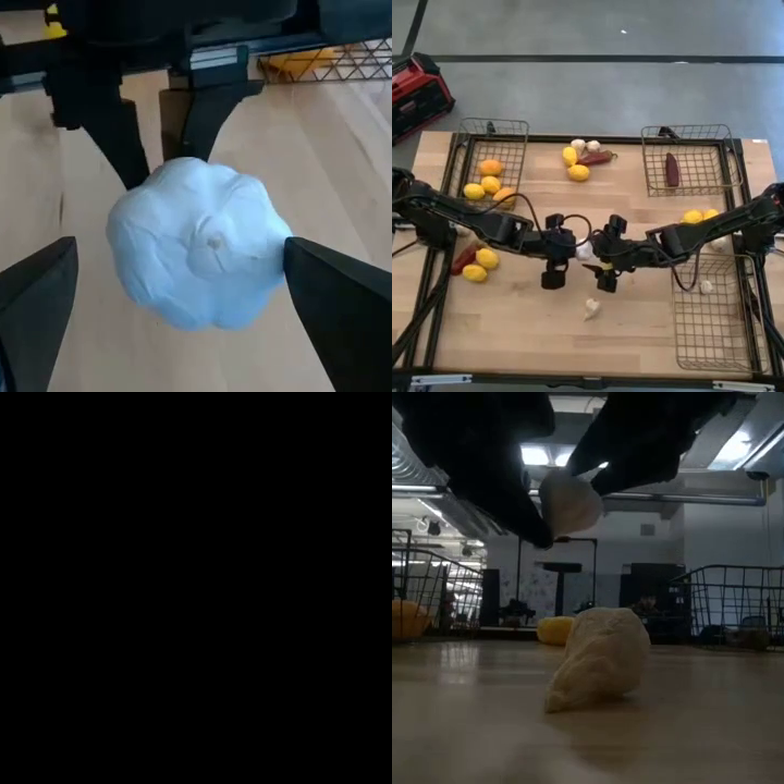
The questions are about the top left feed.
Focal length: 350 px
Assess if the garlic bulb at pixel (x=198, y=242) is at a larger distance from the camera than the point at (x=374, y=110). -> no
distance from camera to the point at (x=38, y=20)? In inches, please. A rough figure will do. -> Estimated at 16 inches.
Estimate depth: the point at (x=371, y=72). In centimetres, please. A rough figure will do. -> Approximately 44 centimetres.
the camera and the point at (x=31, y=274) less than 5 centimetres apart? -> no
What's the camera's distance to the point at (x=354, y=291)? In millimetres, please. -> Depth: 80 millimetres.
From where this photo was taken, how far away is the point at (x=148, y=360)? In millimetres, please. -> 232 millimetres, roughly.
